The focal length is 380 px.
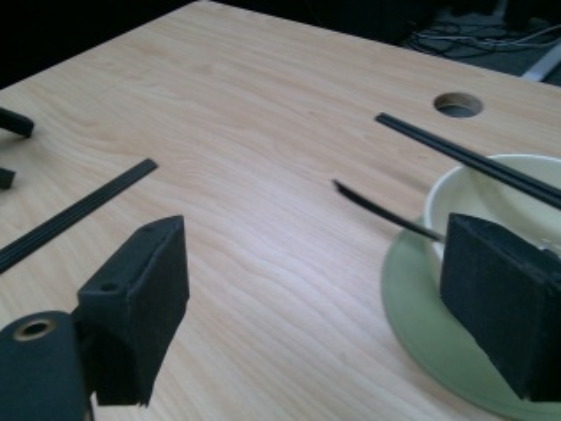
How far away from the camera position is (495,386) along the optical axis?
214mm

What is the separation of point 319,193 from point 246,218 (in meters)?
0.069

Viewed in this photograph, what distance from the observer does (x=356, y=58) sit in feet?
1.626

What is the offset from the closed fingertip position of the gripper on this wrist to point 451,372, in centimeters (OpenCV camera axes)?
(9.1, 8.7, 10.9)

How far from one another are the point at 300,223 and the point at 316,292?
0.066m

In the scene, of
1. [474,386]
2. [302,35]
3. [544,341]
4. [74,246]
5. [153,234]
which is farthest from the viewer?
[302,35]

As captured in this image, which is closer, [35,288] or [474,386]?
[474,386]

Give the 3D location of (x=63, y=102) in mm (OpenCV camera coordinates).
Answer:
(-290, -145, 507)

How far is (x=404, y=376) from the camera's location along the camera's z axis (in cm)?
22.7

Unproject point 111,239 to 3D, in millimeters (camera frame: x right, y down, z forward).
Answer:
(-147, 25, 330)

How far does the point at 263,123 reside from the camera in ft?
1.377

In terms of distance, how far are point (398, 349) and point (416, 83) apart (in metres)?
0.322

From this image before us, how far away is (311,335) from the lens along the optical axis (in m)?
0.251

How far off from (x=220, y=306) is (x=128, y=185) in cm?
17.2

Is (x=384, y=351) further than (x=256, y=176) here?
No

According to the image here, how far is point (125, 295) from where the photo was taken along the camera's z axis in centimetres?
6.4

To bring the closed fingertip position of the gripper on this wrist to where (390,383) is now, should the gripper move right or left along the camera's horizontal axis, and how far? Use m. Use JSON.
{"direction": "right", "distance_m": 0.056}

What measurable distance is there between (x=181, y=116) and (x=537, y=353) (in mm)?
438

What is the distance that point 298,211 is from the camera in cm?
32.7

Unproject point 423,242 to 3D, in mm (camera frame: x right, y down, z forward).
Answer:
(107, 24, 285)

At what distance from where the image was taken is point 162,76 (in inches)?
20.63

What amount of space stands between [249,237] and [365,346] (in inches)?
4.90

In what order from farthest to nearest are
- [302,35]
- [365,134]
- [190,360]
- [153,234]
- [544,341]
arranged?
[302,35] > [365,134] > [190,360] > [153,234] > [544,341]

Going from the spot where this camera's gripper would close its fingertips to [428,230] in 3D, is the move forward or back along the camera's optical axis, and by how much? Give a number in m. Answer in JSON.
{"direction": "forward", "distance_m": 0.092}

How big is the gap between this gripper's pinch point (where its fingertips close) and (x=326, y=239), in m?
0.193

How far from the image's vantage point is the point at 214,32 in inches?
23.83

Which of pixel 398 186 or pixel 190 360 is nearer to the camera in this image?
pixel 190 360
